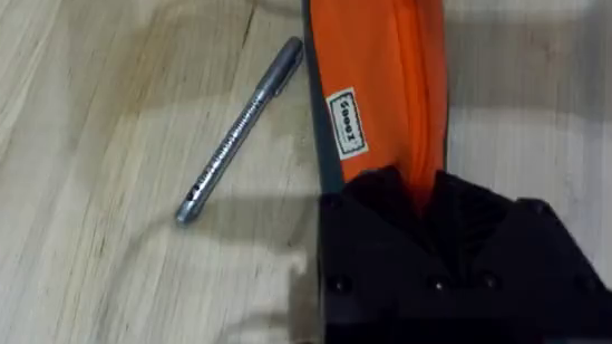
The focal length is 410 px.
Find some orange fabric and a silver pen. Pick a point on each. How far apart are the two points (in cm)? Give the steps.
Orange fabric: pixel (375, 75), depth ≈ 20.3 cm
Silver pen: pixel (235, 133), depth ≈ 26.3 cm
Gap in the image plane ≈ 8.5 cm
Depth gap = 26.3 - 20.3 = 6.0 cm
Straight-line distance = √(gap in the image plane² + depth gap²) = √(8.5² + 6.0²) = 10.4 cm
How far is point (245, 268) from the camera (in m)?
0.250
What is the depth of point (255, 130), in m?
0.271
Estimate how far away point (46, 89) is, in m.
0.278
